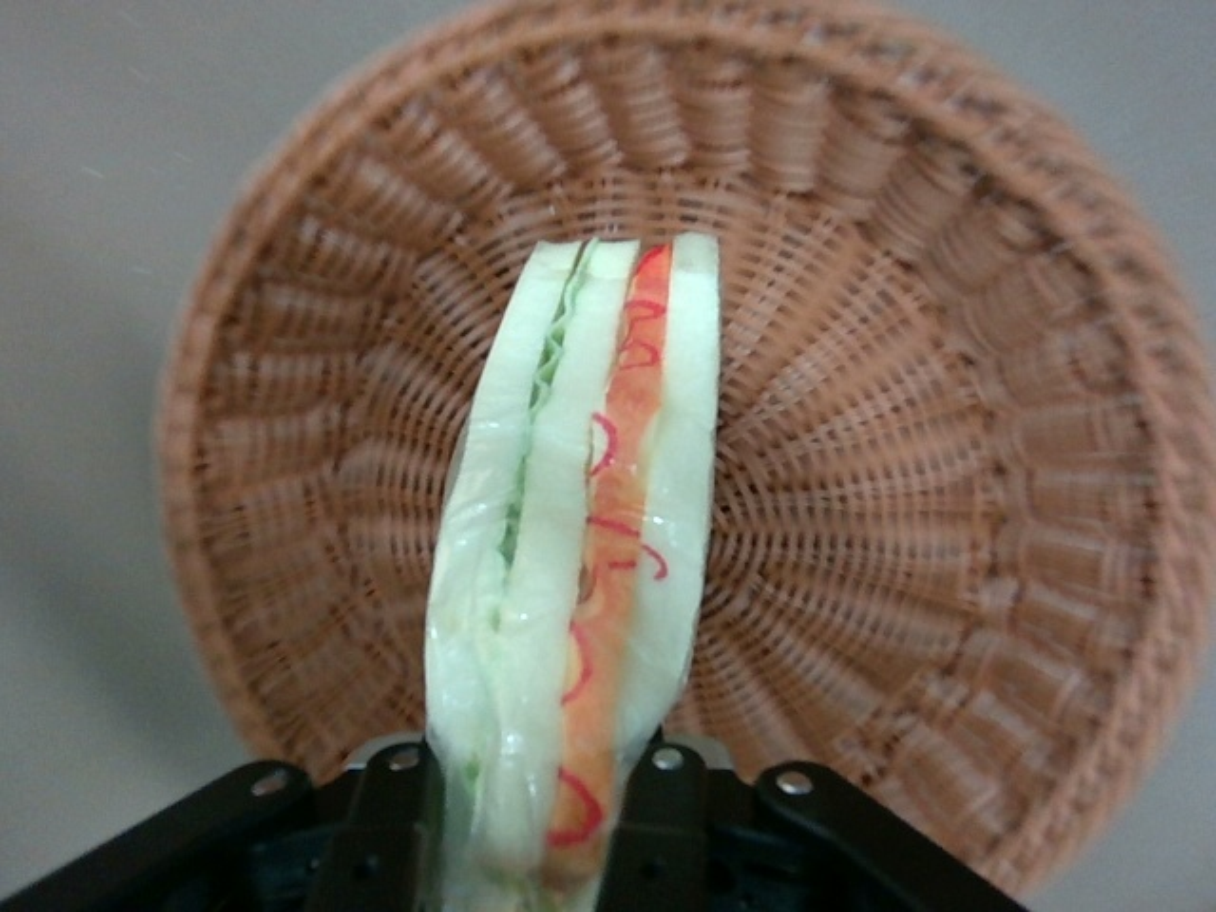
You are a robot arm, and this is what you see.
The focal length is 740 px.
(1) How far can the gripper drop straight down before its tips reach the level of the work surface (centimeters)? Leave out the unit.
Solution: 10.3
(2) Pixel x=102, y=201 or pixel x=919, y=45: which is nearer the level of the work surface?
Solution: pixel x=102, y=201
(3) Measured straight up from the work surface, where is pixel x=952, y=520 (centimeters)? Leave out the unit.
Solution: 1.6
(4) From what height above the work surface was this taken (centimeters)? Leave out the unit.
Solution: 24.8
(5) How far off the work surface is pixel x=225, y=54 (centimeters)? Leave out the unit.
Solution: 0.0
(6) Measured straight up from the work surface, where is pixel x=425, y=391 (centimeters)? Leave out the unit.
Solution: 1.6
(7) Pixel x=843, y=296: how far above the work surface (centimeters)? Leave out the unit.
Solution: 1.6
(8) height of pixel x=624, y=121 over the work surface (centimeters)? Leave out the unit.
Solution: 3.0
